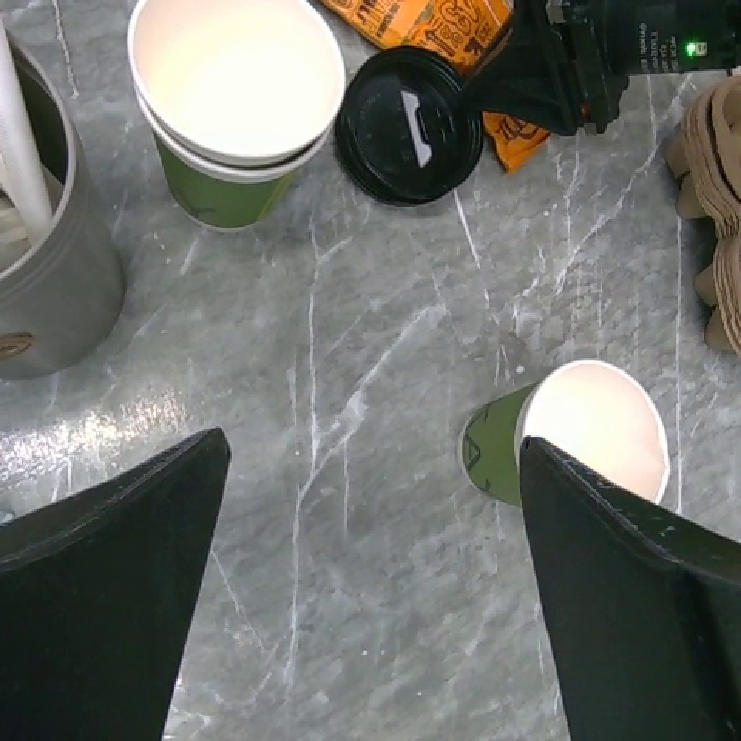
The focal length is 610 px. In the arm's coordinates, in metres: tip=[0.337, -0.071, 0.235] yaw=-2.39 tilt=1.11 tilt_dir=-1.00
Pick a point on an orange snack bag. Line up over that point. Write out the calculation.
Orange snack bag: pixel (456, 30)
Where the gripper would land: (263, 473)
Error right in the picture ≈ 0.104 m
Error up in the picture ≈ 0.287 m
Picture right, in the arm's axes = (cos(yaw), sin(yaw)) = (cos(-2.39), sin(-2.39)) = (-0.731, -0.683)
Picture up, in the arm's axes = (-sin(yaw), cos(yaw)) = (0.683, -0.731)
Move = error right × picture right + error up × picture up = 0.104 × (-0.731, -0.683) + 0.287 × (0.683, -0.731) = (0.120, -0.281) m
Target = tip + move = (0.337, -0.071) + (0.120, -0.281) = (0.457, -0.352) m
Distance to move = √(0.120² + (-0.281)²) = 0.306 m
Lined up already (within 0.02 m)? 0.306 ≥ 0.02, so no
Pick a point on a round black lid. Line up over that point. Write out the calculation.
Round black lid: pixel (408, 139)
Where the gripper would land: (263, 473)
Error right in the picture ≈ 0.076 m
Error up in the picture ≈ 0.211 m
Picture right, in the arm's axes = (cos(yaw), sin(yaw)) = (cos(-2.39), sin(-2.39)) = (-0.731, -0.683)
Picture up, in the arm's axes = (-sin(yaw), cos(yaw)) = (0.683, -0.731)
Move = error right × picture right + error up × picture up = 0.076 × (-0.731, -0.683) + 0.211 × (0.683, -0.731) = (0.089, -0.206) m
Target = tip + move = (0.337, -0.071) + (0.089, -0.206) = (0.426, -0.277) m
Distance to move = √(0.089² + (-0.206)²) = 0.224 m
Lined up already (within 0.02 m)? 0.224 ≥ 0.02, so no
